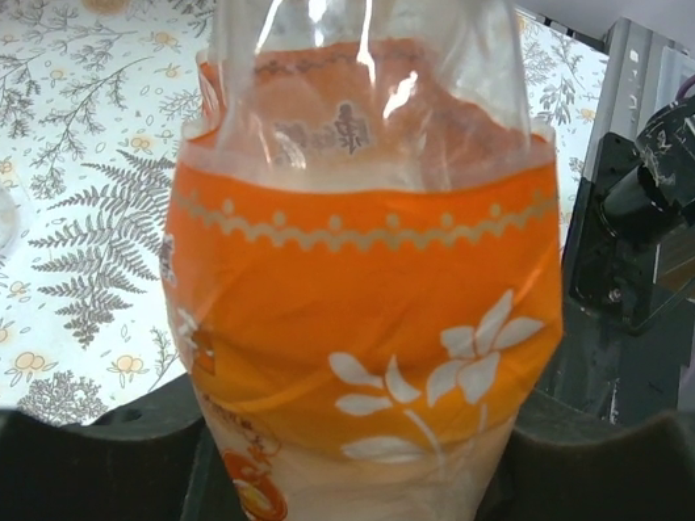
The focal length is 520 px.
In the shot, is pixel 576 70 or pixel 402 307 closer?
pixel 402 307

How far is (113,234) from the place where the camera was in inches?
14.82

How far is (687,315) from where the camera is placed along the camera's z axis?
0.441 m

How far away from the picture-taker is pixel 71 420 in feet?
1.051

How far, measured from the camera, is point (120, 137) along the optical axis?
412 millimetres

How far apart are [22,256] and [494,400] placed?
0.387 metres

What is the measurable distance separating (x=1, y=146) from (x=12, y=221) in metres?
0.066

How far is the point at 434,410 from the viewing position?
5.1cm

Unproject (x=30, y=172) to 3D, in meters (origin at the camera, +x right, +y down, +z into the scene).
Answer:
(-0.235, -0.065, 0.386)

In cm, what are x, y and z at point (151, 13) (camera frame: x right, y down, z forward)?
(-17.9, -22.6, 47.3)

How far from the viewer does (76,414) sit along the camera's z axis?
32.3 centimetres

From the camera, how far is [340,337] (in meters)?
0.048

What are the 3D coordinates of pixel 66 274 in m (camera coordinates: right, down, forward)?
(-0.194, 0.010, 0.358)

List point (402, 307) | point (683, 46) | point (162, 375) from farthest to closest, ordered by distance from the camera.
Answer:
point (683, 46), point (162, 375), point (402, 307)

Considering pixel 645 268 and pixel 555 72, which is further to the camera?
pixel 555 72

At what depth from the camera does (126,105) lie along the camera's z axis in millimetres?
426

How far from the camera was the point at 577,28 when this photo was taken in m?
0.629

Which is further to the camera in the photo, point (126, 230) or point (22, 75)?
point (22, 75)

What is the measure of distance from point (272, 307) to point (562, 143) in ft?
1.700

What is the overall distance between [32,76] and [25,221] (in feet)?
0.441

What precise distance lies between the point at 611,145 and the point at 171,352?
449mm

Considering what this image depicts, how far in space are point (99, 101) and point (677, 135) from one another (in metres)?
0.444

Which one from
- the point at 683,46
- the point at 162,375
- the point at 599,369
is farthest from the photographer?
the point at 683,46
